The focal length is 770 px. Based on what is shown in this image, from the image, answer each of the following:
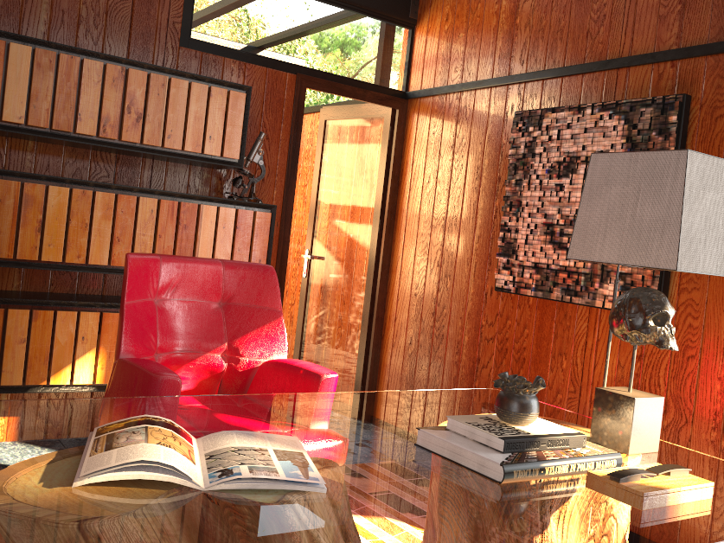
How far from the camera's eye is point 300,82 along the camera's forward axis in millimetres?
4071

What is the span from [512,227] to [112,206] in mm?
1816

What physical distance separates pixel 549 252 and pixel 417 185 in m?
1.14

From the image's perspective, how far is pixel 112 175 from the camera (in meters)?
3.58

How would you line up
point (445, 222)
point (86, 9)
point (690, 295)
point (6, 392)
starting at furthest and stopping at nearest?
point (445, 222) → point (86, 9) → point (6, 392) → point (690, 295)

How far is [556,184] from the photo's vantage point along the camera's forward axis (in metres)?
3.41

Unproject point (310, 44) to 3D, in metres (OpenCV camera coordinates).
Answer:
(-0.28, -1.23, 4.12)

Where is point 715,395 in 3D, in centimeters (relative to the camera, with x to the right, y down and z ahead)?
(129, 45, 281)

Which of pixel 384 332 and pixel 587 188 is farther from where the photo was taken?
pixel 384 332

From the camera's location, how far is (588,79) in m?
3.38

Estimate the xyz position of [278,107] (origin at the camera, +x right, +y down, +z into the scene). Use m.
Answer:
(-0.44, -0.86, 4.02)

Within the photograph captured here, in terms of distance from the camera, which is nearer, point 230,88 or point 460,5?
point 230,88

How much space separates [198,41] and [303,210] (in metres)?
1.85

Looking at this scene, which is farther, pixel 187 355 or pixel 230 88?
pixel 230 88

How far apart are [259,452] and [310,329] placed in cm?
347

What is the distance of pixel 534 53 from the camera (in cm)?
366

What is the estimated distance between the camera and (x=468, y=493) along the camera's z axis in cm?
144

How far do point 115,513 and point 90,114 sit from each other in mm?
2398

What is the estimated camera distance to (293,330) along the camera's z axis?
5.41m

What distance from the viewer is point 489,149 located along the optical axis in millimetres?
3880

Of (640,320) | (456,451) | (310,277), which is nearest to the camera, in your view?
(456,451)

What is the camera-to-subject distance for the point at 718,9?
2885 millimetres

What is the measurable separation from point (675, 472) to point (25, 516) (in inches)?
48.8
